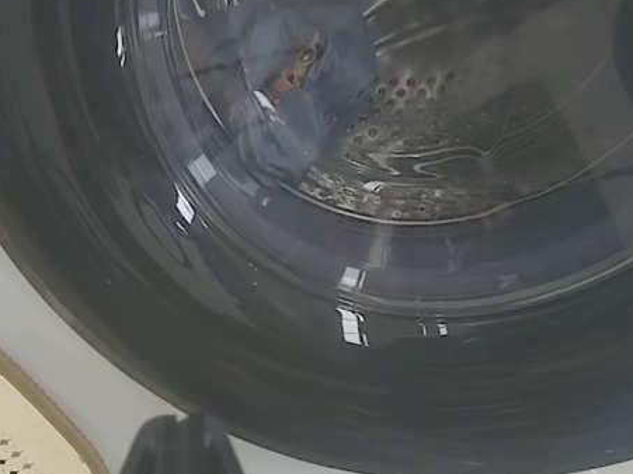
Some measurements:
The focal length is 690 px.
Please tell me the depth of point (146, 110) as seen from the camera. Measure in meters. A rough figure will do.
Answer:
0.34
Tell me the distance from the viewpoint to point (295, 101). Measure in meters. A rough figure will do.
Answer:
0.40
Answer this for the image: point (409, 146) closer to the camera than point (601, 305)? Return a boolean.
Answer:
false
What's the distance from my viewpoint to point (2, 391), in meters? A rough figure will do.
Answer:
0.41
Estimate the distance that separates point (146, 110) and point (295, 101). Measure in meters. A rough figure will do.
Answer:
0.09
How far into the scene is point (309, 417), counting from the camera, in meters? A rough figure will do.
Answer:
0.37
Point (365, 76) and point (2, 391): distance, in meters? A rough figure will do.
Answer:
0.30
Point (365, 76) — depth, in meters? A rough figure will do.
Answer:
0.41
